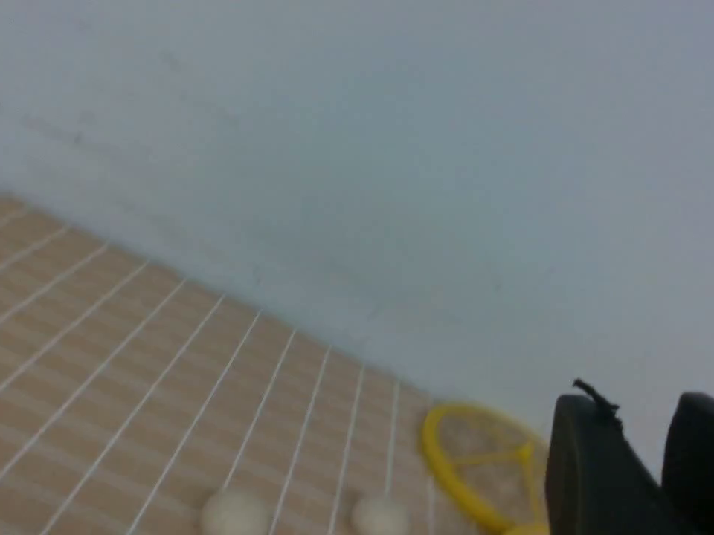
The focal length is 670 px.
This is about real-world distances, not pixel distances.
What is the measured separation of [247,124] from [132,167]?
0.415 ft

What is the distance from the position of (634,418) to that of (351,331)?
0.322 metres

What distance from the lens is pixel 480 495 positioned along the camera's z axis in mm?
587

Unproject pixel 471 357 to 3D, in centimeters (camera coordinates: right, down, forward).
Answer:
(12.3, 9.7, 71.6)

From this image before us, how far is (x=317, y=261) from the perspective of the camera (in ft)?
2.265

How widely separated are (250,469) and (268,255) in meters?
0.247

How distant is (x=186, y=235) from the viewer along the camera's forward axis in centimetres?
69.5

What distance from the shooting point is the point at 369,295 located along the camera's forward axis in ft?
2.294

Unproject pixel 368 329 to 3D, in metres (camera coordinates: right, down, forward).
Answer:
(0.012, 0.067, 0.716)

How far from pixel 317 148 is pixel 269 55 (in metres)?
0.094

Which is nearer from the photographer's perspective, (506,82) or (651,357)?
(506,82)

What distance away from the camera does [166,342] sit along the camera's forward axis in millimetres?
609

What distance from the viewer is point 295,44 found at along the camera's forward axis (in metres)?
0.607

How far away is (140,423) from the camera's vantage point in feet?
1.649

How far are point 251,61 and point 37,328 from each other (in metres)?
0.294

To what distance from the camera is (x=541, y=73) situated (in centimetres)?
59.3

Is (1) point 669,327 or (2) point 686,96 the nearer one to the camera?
(2) point 686,96

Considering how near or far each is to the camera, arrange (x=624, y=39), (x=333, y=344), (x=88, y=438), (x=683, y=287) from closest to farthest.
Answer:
(x=88, y=438), (x=624, y=39), (x=683, y=287), (x=333, y=344)

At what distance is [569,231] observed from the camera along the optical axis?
645mm

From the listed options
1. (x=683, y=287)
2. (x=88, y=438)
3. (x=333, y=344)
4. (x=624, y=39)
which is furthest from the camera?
(x=333, y=344)

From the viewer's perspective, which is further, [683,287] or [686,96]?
[683,287]

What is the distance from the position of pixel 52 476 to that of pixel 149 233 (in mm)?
319

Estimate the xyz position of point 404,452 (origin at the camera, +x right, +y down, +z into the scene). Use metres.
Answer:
(0.045, 0.174, 0.630)
